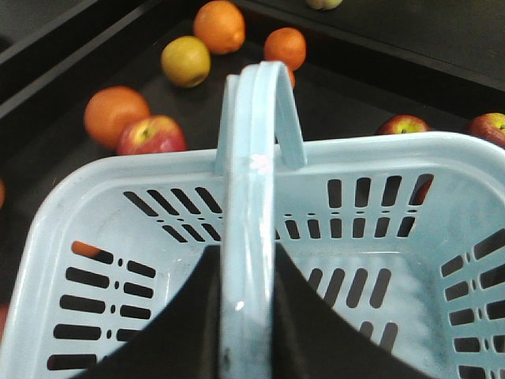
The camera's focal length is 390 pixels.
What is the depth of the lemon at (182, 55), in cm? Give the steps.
True size ≈ 8.1 cm
Edges: (172, 40), (200, 82)
Apparent size = √((200 - 172)² + (82 - 40)²) = 50 px
Depth = focal length × true size / apparent size = 390 × 8.1 / 50 = 63.2 cm
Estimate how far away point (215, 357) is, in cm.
8.0
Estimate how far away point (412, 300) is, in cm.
29.9
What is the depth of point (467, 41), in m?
0.73
